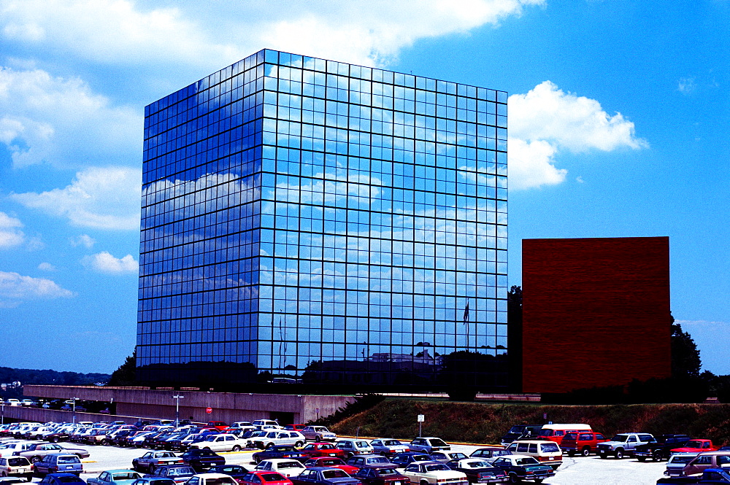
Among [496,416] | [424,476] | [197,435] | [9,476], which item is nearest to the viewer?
[424,476]

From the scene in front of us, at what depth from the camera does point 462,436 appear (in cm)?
7644

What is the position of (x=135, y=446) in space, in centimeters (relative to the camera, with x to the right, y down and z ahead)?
(-1818, 1619, 7044)

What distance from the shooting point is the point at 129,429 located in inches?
2928

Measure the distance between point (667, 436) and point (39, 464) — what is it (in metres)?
42.1

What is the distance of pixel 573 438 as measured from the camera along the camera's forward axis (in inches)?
2408

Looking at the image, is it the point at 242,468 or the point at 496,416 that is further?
the point at 496,416

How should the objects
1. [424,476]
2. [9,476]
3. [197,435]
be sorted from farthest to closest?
[197,435]
[9,476]
[424,476]

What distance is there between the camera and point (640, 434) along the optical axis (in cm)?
6066

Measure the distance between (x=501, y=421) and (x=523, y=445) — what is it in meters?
23.7

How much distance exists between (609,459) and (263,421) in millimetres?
31760

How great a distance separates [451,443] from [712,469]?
37656 mm

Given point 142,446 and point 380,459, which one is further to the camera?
point 142,446

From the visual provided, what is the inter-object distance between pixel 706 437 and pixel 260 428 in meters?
33.7

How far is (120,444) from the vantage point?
72.1m

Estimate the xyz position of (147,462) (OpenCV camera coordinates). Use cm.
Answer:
(-1241, 1252, 5066)

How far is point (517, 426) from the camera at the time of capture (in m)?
67.8

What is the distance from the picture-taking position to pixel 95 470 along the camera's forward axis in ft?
166

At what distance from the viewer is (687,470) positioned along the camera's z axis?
45.5 metres

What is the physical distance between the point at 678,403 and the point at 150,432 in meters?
43.2

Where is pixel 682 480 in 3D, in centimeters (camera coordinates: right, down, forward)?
(1351, 1013, 3788)

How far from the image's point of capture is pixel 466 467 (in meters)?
43.5
